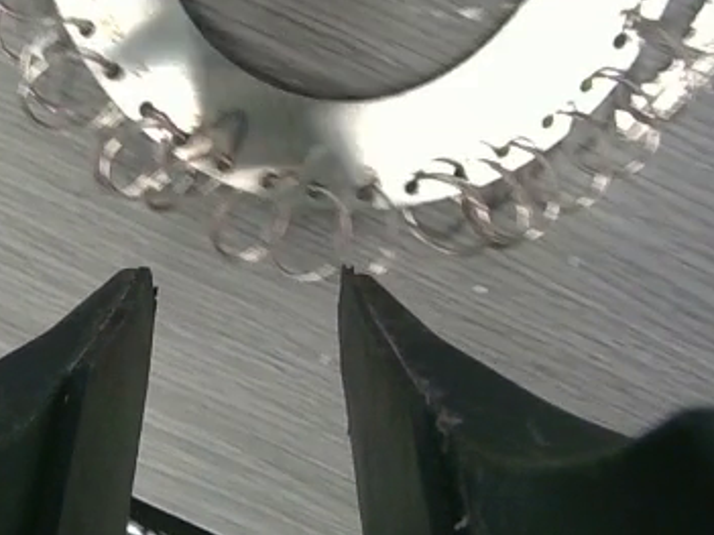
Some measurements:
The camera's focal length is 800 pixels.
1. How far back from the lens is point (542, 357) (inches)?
8.4 inches.
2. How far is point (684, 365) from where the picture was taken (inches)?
Depth: 8.5 inches.
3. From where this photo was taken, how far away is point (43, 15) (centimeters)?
It's 17.6 centimeters away.
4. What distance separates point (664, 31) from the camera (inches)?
It's about 7.0 inches away.
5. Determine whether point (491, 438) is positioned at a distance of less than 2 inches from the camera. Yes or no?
no
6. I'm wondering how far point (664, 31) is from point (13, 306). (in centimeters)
Just about 17.4 centimeters.
